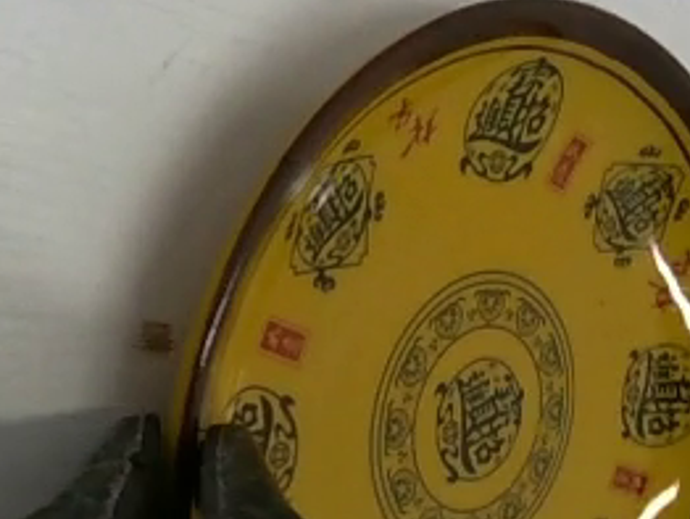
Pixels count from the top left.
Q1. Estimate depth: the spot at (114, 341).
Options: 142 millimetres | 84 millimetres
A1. 142 millimetres

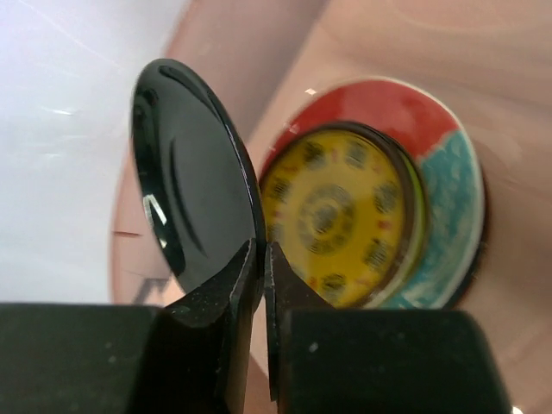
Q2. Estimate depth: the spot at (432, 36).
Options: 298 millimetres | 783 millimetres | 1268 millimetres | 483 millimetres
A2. 298 millimetres

